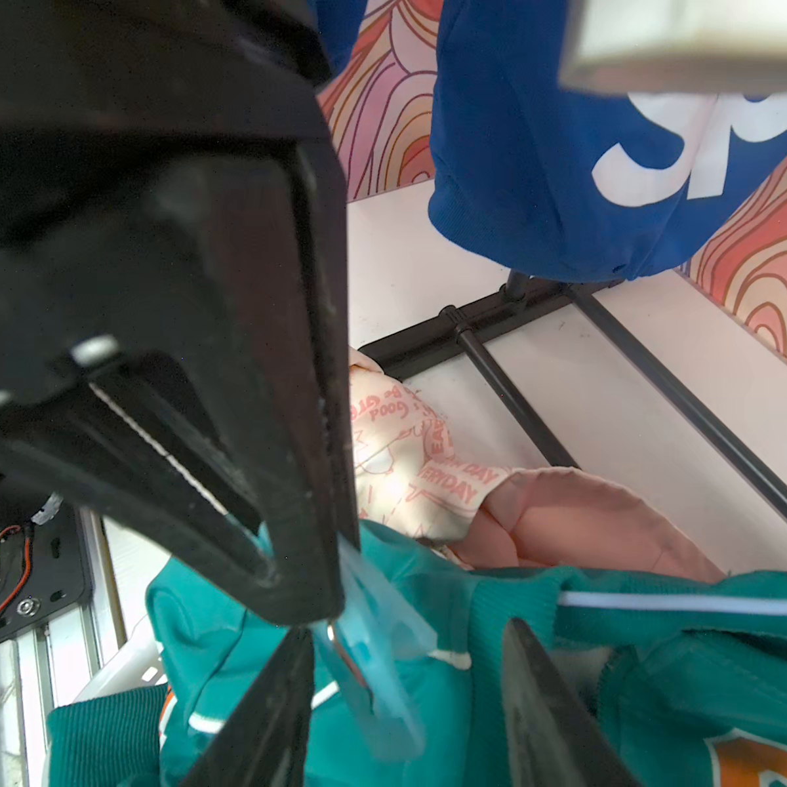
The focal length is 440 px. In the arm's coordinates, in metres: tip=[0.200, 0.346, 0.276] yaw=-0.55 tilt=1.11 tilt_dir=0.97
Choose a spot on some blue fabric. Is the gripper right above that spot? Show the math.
Blue fabric: at (522, 138)
Spot straight below the gripper: (372, 716)
Error right in the picture ≈ 0.066 m
Error up in the picture ≈ 0.262 m
Picture right, in the arm's axes = (cos(yaw), sin(yaw)) = (cos(-0.55), sin(-0.55)) = (0.853, -0.523)
Picture up, in the arm's axes = (-sin(yaw), cos(yaw)) = (0.523, 0.853)
Move = error right × picture right + error up × picture up = 0.066 × (0.853, -0.523) + 0.262 × (0.523, 0.853) = (0.193, 0.189) m
New position = tip + move = (0.200, 0.346) + (0.193, 0.189) = (0.393, 0.535) m
Distance to move = √(0.193² + 0.189²) = 0.270 m
Lined up (within 0.02 m)? 0.270 ≥ 0.02, so no
